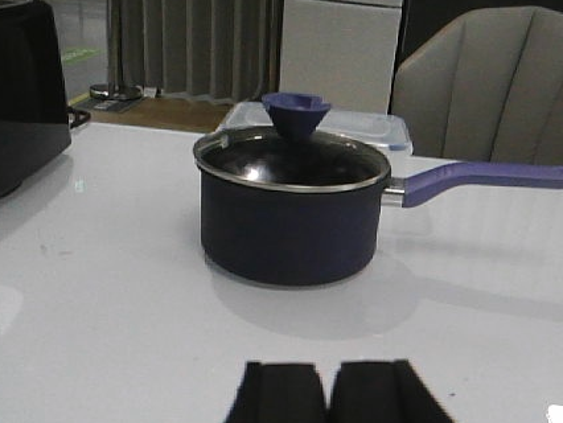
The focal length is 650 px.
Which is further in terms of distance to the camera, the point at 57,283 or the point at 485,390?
the point at 57,283

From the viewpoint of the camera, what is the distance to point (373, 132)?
2.361 ft

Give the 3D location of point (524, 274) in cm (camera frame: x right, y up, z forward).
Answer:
(22.6, -5.8, 59.5)

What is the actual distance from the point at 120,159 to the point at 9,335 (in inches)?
15.12

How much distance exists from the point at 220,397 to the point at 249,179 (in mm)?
196

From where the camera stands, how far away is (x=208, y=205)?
0.550 m

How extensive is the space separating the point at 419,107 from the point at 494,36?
0.236 meters

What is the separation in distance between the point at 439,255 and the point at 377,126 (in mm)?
194

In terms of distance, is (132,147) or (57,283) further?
(132,147)

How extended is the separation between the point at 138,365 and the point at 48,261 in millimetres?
173

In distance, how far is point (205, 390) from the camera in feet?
1.346

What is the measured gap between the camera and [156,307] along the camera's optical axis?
498 mm

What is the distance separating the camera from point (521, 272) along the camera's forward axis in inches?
23.52

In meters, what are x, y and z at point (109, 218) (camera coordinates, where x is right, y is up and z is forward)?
(-0.168, -0.007, 0.646)

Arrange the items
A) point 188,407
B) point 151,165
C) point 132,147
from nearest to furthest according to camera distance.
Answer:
point 188,407 → point 151,165 → point 132,147

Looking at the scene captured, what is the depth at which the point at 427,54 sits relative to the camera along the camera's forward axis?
1537mm

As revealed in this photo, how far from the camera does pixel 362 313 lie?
0.510 metres

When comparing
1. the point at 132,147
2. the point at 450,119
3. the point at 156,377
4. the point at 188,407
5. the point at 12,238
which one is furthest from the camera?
the point at 450,119

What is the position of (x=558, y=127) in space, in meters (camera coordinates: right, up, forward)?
(0.603, 0.183, 1.402)

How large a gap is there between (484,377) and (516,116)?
1.192 metres

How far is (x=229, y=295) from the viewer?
52.2cm

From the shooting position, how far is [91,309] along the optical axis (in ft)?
1.610

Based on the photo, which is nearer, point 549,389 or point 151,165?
point 549,389
